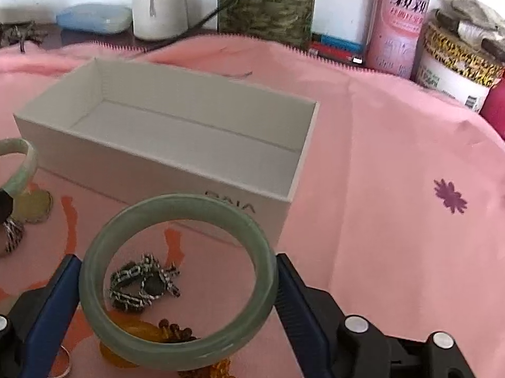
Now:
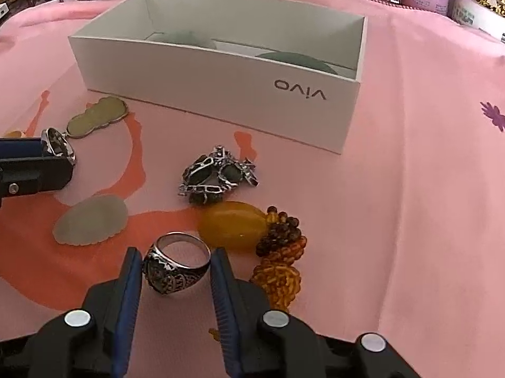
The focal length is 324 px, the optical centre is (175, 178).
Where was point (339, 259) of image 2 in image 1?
[252, 367]
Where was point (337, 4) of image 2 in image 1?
[294, 69]
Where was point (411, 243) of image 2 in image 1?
hidden
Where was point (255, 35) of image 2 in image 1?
[201, 113]
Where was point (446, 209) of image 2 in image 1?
[375, 311]
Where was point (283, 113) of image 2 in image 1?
hidden
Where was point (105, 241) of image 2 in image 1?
hidden
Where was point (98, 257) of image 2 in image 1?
hidden
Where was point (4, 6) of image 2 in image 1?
out of view
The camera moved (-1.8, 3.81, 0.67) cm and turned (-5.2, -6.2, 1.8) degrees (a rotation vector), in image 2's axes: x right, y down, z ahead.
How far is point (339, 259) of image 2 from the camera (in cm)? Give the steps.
Match in image 1: (252, 367)
Lens distortion: too large to triangulate
Estimated depth ~ 12.1 cm
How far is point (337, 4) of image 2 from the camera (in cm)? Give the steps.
Match in image 1: (294, 69)
Lens distortion: too large to triangulate
Estimated depth ~ 26.4 cm
